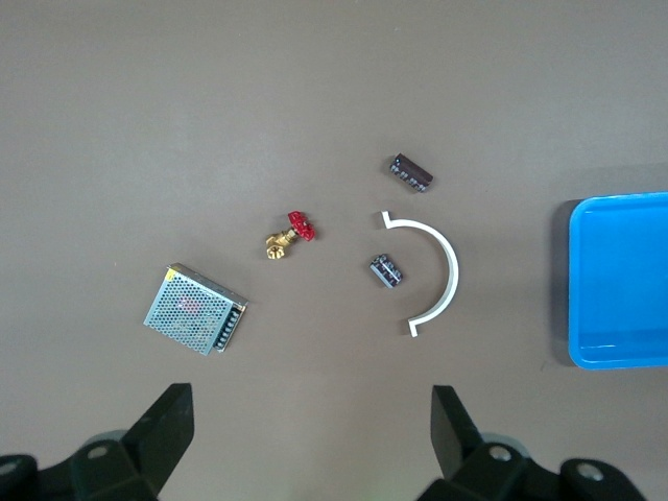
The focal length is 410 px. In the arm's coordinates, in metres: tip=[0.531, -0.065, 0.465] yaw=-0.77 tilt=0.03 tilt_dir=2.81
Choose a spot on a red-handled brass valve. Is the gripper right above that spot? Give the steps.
Red-handled brass valve: pixel (303, 229)
Going straight down, the gripper lands at: (338, 264)
Gap right in the image ~ -0.049 m
Gap up in the image ~ 0.057 m
Image right, in the arm's axes = (cos(yaw), sin(yaw)) = (cos(-0.77), sin(-0.77)) = (0.718, -0.696)
Image up, in the arm's axes = (-sin(yaw), cos(yaw)) = (0.696, 0.718)
Move = gap right * image right + gap up * image up = -0.049 * (0.718, -0.696) + 0.057 * (0.696, 0.718) = (0.004, 0.075) m
Goal = tip + move = (0.531, -0.065) + (0.004, 0.075) = (0.535, 0.010) m
Distance to move = sqrt(0.004**2 + 0.075**2) = 0.075 m
Lined up (within 0.02 m)? 0.075 >= 0.02, so no
